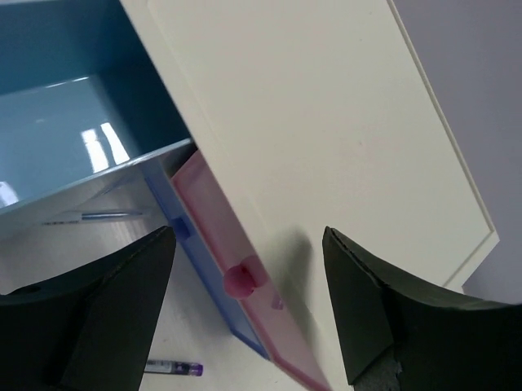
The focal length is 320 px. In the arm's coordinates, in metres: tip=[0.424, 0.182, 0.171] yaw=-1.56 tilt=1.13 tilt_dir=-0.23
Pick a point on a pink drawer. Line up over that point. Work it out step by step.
Pink drawer: at (247, 281)
Where the gripper would land: (247, 235)
Offset right in the image ≈ 0.015 m
Offset up in the image ≈ -0.023 m
Image right, in the arm's axes = (cos(yaw), sin(yaw)) = (cos(-1.56), sin(-1.56)) = (0.011, -1.000)
Image up, in the arm's axes = (-sin(yaw), cos(yaw)) = (1.000, 0.011)
Move = offset right × image right + offset up × image up = 0.015 × (0.011, -1.000) + (-0.023) × (1.000, 0.011) = (-0.023, -0.015) m
New position = tip + move = (0.424, 0.182) + (-0.023, -0.015) = (0.401, 0.167) m
Distance to move = √((-0.023)² + (-0.015)²) = 0.027 m
Lined up already (within 0.02 m)? 0.027 ≥ 0.02, so no
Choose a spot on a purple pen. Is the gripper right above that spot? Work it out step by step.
Purple pen: at (167, 366)
Where the gripper would land: (247, 235)
Offset right in the image ≈ -0.001 m
Offset up in the image ≈ -0.100 m
Image right, in the arm's axes = (cos(yaw), sin(yaw)) = (cos(-1.56), sin(-1.56)) = (0.011, -1.000)
Image up, in the arm's axes = (-sin(yaw), cos(yaw)) = (1.000, 0.011)
Move = offset right × image right + offset up × image up = -0.001 × (0.011, -1.000) + (-0.100) × (1.000, 0.011) = (-0.100, 0.000) m
New position = tip + move = (0.424, 0.182) + (-0.100, 0.000) = (0.324, 0.182) m
Distance to move = √((-0.100)² + 0.000²) = 0.100 m
Lined up (within 0.02 m)? 0.100 ≥ 0.02, so no
